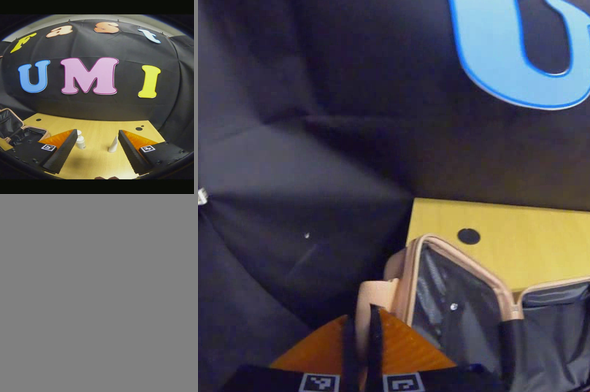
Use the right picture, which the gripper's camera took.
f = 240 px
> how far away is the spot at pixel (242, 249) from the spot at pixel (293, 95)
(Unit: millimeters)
Approx. 304 millimeters
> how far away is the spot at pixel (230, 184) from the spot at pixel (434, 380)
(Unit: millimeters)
Approx. 366 millimeters
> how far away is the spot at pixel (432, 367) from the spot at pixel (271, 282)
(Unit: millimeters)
Approx. 420 millimeters
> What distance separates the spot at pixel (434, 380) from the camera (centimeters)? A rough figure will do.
Approx. 6 centimeters
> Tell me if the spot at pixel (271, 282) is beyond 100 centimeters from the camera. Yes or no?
No
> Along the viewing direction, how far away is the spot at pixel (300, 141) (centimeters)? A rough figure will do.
Approx. 35 centimeters
